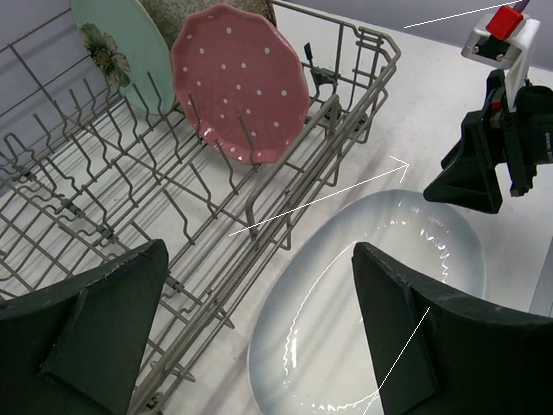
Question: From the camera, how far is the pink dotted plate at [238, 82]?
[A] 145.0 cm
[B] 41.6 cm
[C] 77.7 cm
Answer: B

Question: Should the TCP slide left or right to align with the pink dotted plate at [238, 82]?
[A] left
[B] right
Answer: A

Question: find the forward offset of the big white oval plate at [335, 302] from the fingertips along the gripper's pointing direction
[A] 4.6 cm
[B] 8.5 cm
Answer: B

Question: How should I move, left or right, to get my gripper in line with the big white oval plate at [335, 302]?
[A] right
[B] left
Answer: A

